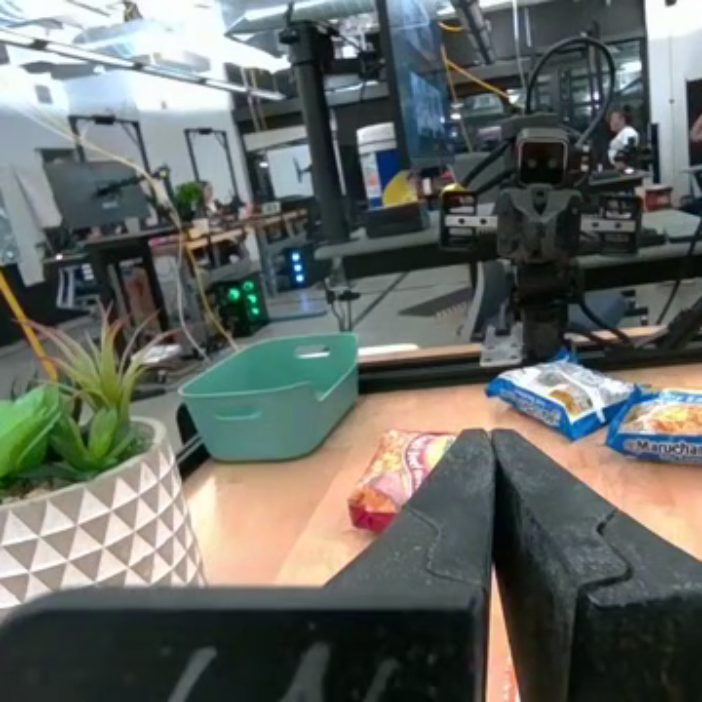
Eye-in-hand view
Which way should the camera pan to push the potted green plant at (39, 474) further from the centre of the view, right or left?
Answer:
right
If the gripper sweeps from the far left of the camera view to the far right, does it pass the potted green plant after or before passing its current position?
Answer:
before
